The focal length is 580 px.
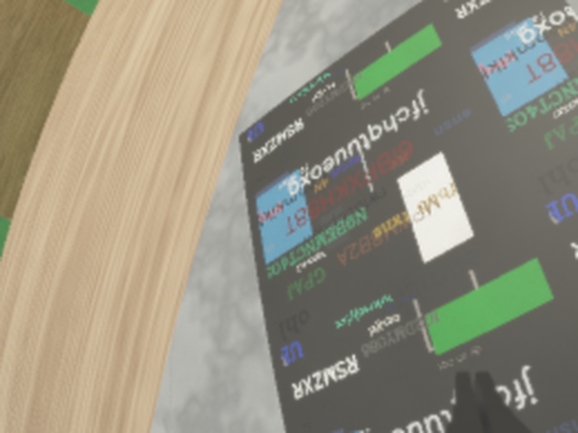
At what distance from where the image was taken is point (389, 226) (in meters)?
0.163

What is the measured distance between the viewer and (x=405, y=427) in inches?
5.45

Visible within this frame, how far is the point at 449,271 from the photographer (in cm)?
14.5

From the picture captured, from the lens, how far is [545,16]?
0.150 metres

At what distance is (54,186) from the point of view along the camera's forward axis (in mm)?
414

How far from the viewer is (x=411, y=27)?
185 millimetres

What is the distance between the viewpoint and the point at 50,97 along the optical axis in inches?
68.79

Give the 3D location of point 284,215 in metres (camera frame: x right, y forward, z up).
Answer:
(-0.002, 0.196, 0.000)

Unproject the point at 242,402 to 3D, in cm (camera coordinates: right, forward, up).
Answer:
(-1.9, 20.6, -6.7)

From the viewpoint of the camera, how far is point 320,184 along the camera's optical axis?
0.189m
